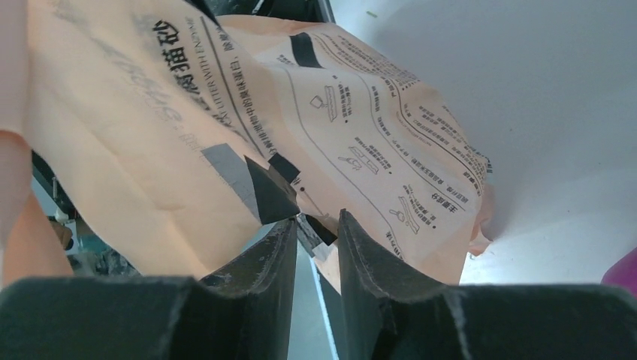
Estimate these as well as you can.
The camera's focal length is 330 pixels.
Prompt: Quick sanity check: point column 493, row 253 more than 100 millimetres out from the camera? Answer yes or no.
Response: Yes

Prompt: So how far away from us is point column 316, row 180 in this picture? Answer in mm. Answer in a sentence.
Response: From the viewpoint of this photo, point column 316, row 180 is 177 millimetres away.

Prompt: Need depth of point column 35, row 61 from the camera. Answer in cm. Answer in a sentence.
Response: Seen from the camera, point column 35, row 61 lies at a depth of 13.1 centimetres.

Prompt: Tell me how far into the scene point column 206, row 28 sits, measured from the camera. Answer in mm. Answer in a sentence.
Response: In camera coordinates, point column 206, row 28 has a depth of 163 millimetres.

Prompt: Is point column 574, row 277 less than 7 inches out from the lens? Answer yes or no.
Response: No

